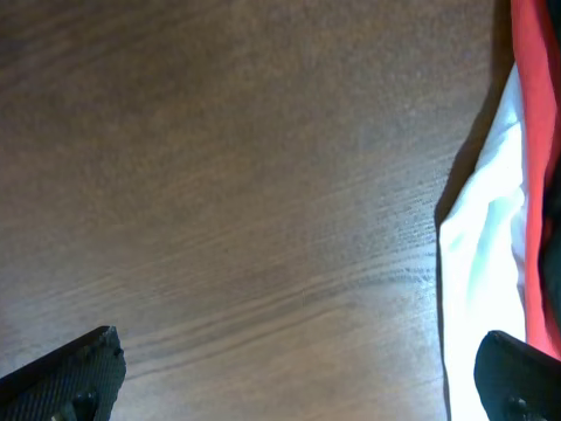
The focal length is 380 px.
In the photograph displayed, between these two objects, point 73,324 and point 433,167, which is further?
point 73,324

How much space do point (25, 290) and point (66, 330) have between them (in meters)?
0.03

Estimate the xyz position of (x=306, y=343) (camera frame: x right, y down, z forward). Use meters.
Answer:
(0.017, 0.083, 0.236)

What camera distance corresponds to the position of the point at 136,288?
22.5 cm

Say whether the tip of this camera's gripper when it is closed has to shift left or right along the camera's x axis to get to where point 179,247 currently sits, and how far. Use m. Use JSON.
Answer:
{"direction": "left", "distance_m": 0.061}

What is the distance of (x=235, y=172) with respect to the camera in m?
0.20

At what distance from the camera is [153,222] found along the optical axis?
0.697ft

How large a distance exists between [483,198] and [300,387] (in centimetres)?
16.3

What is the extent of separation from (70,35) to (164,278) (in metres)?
0.13

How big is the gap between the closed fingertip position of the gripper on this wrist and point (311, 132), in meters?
0.13

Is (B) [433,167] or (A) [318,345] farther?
(A) [318,345]

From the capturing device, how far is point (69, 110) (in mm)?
194

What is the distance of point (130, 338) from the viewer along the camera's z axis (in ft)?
0.77

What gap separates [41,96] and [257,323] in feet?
0.55

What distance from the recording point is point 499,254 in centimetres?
21.0

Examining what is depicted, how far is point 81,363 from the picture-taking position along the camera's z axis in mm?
79

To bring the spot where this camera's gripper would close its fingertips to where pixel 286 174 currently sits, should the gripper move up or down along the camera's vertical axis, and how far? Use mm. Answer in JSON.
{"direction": "up", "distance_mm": 54}

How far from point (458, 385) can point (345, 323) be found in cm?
9.1

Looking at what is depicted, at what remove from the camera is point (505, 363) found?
0.08 metres

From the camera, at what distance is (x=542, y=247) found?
0.20 meters

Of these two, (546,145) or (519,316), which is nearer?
(546,145)

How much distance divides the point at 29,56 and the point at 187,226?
0.11 m

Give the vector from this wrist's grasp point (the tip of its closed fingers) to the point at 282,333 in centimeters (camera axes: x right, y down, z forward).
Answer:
(-0.3, 4.1, 13.9)

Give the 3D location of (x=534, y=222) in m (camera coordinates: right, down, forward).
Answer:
(0.135, 0.007, 0.194)

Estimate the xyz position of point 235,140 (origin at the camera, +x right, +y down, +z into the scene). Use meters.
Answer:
(-0.023, -0.036, 0.198)
